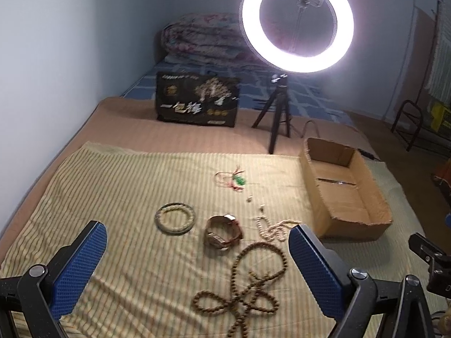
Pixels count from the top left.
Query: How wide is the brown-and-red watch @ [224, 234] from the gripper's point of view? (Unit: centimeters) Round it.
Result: 6 centimeters
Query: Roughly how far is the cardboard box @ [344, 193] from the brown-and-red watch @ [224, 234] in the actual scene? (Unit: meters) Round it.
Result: 0.31 meters
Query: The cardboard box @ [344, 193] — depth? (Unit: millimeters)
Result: 437 millimeters
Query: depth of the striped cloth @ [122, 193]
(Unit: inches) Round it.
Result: 17 inches
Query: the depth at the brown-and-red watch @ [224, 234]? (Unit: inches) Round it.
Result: 14 inches
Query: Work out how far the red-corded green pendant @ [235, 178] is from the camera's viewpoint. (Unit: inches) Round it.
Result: 19 inches
